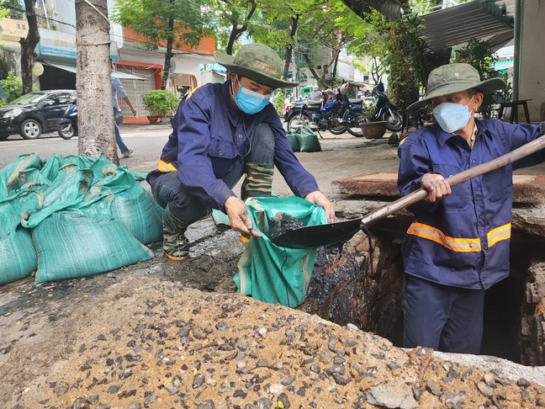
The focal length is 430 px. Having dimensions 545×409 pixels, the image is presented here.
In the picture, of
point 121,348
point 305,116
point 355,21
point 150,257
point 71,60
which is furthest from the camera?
point 71,60

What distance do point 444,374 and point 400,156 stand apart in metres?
1.24

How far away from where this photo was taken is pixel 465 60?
8053 millimetres

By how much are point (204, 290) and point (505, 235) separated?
1617 mm

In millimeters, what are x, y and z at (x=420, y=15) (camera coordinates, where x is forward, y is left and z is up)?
(8627, -2950, 3751)

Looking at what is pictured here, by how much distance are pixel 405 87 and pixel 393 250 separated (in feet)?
21.7

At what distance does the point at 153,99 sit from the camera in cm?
1931

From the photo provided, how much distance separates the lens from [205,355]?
4.76 feet

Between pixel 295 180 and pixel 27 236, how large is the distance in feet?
5.10

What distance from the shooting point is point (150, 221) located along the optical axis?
289 centimetres

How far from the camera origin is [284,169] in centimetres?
266

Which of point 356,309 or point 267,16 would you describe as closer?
point 356,309

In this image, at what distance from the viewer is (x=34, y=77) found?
18456mm

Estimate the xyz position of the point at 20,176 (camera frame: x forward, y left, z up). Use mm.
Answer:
(2764, 1596, 178)

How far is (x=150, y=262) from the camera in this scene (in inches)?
104

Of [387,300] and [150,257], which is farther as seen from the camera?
[387,300]

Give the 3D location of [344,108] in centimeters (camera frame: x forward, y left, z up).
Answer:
(1153, -191, 255)

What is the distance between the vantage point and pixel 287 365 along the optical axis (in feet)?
4.59

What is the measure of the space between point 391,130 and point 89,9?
27.5ft

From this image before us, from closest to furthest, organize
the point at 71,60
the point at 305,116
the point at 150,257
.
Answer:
the point at 150,257, the point at 305,116, the point at 71,60

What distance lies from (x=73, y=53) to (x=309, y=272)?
2053cm

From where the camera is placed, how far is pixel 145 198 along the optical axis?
291 centimetres

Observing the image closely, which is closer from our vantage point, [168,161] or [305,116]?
[168,161]
